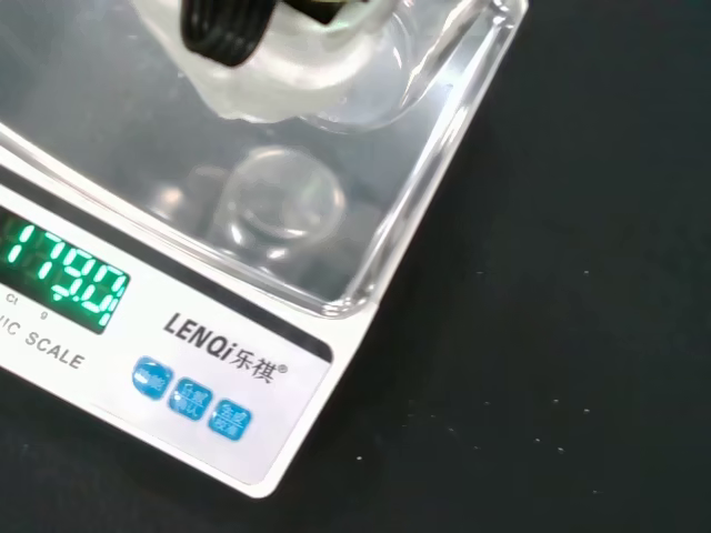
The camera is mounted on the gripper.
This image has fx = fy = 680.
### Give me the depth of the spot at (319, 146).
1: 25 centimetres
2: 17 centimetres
1

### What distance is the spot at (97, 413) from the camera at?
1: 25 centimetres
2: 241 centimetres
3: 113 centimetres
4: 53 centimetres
1

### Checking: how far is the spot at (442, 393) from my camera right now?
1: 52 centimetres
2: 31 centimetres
2

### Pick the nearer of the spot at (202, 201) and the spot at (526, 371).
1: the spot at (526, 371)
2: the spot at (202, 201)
2

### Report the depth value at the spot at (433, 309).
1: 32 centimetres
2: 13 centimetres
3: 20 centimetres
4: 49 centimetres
1

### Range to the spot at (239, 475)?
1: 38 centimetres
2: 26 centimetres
2

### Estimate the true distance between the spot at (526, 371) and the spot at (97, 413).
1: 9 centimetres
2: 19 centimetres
2

